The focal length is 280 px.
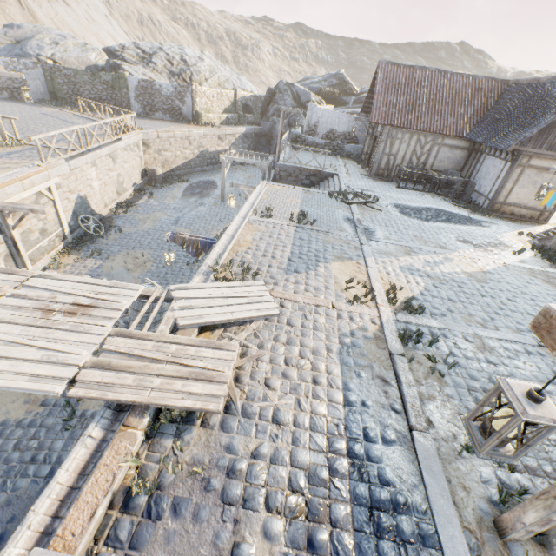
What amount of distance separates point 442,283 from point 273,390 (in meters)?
6.00

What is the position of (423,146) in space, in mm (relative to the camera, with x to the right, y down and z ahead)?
(8596, -7775, 16422)

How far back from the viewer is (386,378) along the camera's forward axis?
4.80 m

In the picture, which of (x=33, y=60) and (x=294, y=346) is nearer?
(x=294, y=346)

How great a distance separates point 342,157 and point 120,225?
16.9m

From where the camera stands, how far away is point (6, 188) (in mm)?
9172

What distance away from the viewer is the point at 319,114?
2203cm

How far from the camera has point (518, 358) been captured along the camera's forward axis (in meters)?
5.65

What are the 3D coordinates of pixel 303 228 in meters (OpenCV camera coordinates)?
(0.89, -1.73, 9.62)

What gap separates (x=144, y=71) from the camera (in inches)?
1093

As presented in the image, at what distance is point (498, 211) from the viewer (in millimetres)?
13977

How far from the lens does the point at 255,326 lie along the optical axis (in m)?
5.38

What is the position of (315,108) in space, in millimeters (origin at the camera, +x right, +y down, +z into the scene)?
(2976, -13374, 21891)

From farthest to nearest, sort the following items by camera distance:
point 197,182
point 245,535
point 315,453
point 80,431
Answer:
point 197,182 → point 80,431 → point 315,453 → point 245,535

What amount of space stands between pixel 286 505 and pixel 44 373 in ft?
11.7

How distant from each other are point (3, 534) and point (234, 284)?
19.8ft

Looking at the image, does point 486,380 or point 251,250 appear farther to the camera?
point 251,250

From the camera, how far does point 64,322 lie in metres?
4.51

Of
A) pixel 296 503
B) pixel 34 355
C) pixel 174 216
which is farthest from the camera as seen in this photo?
pixel 174 216

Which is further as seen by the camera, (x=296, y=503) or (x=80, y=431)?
(x=80, y=431)

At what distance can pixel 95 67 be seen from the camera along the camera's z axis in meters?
26.9

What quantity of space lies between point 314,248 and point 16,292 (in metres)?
6.86

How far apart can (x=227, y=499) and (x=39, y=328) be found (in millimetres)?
3819
